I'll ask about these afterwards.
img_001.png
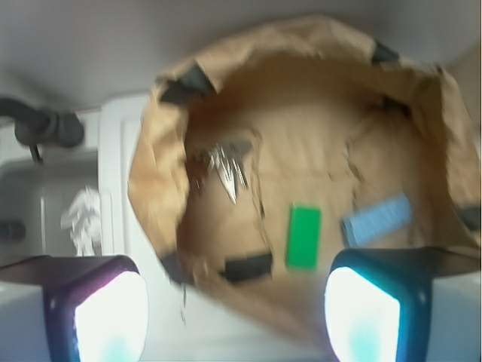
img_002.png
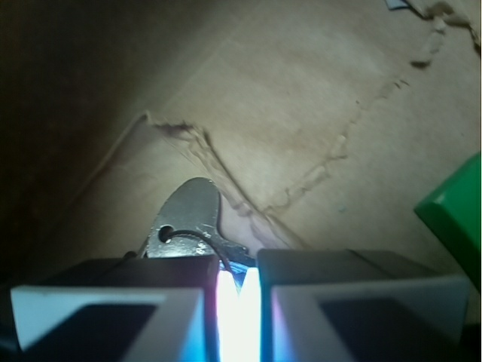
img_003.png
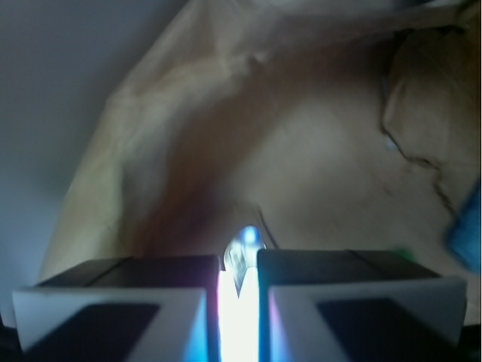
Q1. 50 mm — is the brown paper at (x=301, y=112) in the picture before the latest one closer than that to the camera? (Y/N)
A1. N

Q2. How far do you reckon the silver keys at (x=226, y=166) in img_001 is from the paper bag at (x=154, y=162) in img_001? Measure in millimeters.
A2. 113 mm

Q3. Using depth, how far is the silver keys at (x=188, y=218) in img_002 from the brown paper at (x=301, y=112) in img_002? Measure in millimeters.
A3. 54 mm

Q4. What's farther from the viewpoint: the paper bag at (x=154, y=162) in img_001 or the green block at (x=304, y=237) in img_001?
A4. The green block

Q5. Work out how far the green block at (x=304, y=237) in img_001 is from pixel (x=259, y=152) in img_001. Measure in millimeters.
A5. 97 mm

